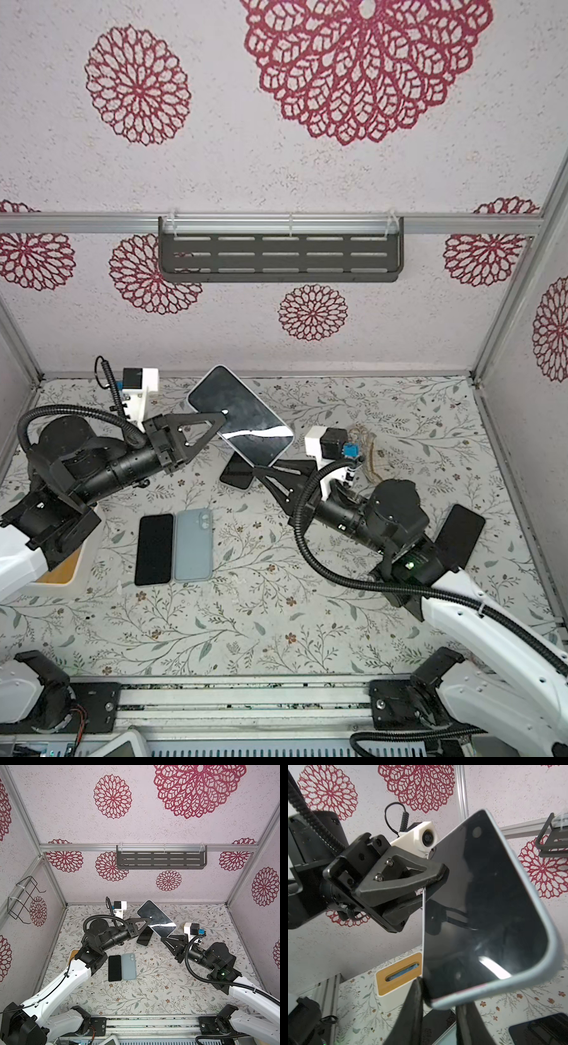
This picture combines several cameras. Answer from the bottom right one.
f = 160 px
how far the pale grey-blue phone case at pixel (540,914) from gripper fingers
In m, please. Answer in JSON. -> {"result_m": 0.068}
